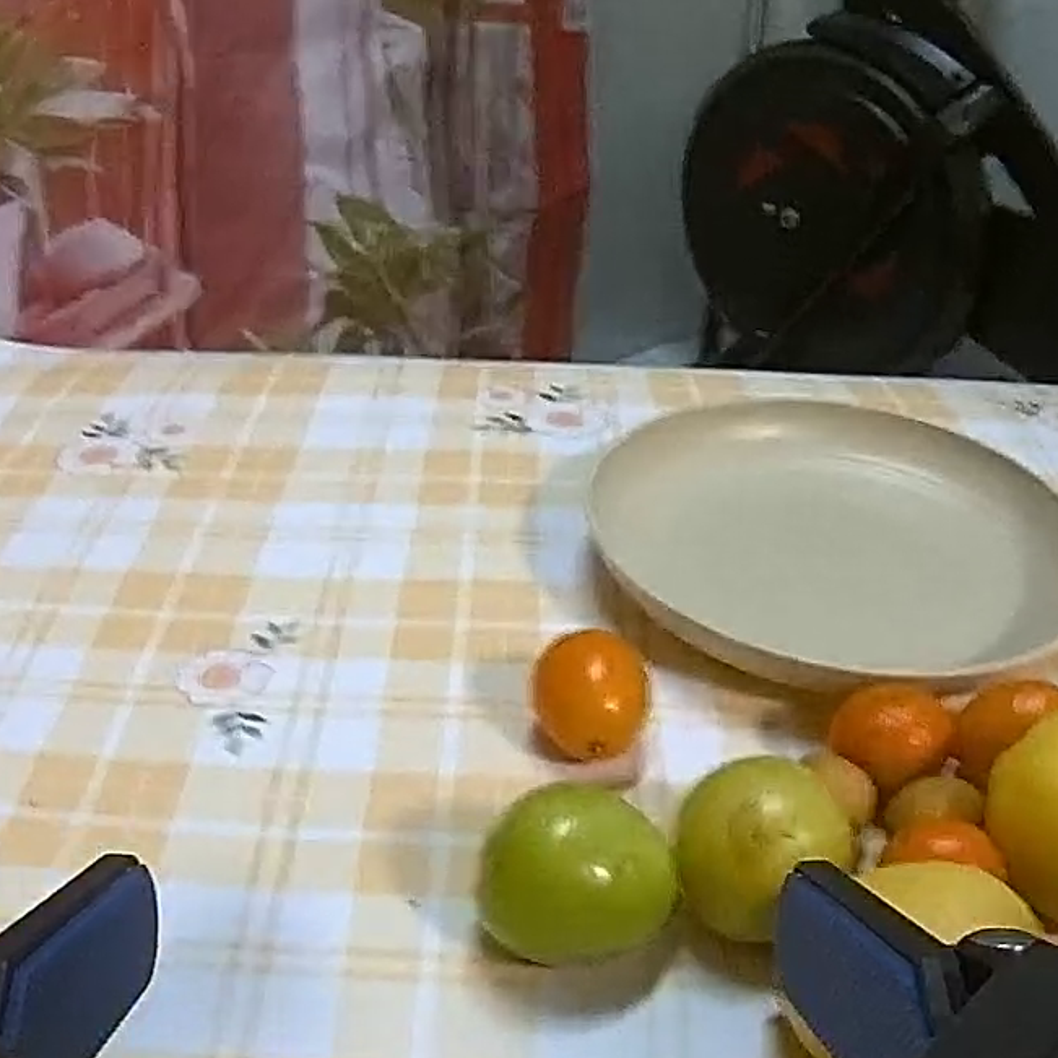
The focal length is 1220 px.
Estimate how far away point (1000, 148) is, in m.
1.25
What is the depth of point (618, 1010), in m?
0.29
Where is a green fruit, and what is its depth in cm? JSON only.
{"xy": [581, 871], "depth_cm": 27.9}
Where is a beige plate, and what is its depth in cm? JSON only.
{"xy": [815, 542], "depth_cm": 46.0}
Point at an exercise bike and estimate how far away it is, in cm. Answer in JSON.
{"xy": [852, 234], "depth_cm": 141.5}
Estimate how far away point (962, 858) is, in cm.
28.5
